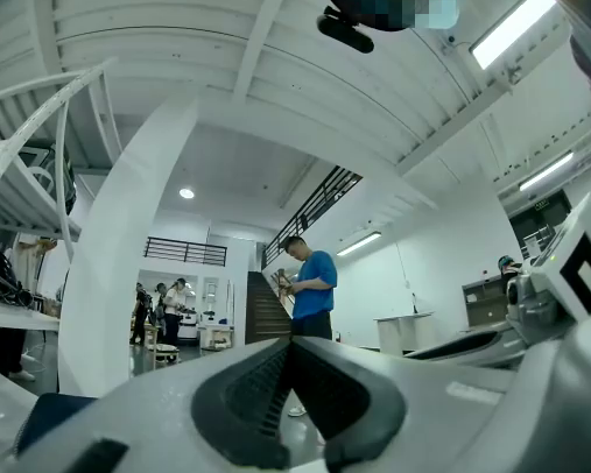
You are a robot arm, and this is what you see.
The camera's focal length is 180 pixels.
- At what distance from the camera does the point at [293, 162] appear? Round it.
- 5.3 meters
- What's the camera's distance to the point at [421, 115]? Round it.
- 1.5 meters
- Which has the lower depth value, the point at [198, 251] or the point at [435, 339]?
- the point at [435, 339]
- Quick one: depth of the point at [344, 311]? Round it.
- 4.0 meters
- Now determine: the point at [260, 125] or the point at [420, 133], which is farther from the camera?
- the point at [420, 133]
